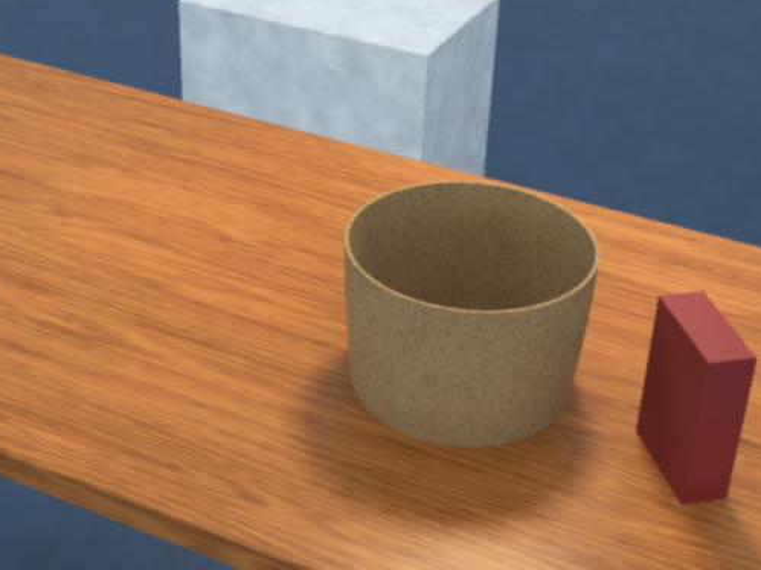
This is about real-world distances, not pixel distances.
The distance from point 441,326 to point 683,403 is 199 millimetres.
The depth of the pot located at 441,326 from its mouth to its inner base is 139 millimetres.
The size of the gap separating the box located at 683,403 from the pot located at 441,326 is 56 millimetres.
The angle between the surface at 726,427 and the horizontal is 90 degrees.
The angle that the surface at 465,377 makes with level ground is 86 degrees.
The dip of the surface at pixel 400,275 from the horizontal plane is 85 degrees.
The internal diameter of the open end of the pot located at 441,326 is 210 millimetres.
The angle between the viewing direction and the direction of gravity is 57 degrees.
